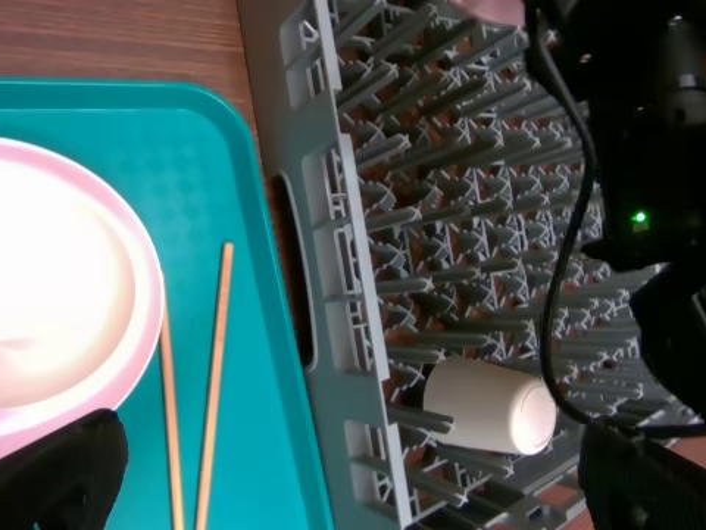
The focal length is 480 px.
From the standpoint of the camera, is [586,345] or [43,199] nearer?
[43,199]

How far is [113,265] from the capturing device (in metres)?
0.309

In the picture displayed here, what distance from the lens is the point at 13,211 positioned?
0.928 ft

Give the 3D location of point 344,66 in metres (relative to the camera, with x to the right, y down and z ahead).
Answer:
(-0.007, -0.168, 0.404)

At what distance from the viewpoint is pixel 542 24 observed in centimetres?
24.4

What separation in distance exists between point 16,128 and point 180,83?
10.6cm

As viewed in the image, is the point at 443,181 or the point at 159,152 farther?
the point at 443,181

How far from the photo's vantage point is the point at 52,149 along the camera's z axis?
0.305 metres

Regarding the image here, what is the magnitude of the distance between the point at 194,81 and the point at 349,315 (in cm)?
21.2

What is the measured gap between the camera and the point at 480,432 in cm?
36.6

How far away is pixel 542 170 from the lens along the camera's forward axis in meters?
0.540

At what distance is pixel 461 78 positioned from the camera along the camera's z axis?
1.626 feet

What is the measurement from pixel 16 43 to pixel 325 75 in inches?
7.77

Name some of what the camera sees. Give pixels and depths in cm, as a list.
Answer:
- rack (368,295): 30.5 cm

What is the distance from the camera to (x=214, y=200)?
35.7 centimetres

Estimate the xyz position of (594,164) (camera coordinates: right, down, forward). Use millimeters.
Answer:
(129, -54, 253)

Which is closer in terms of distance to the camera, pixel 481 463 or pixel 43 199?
pixel 43 199

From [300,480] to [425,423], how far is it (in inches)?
4.25
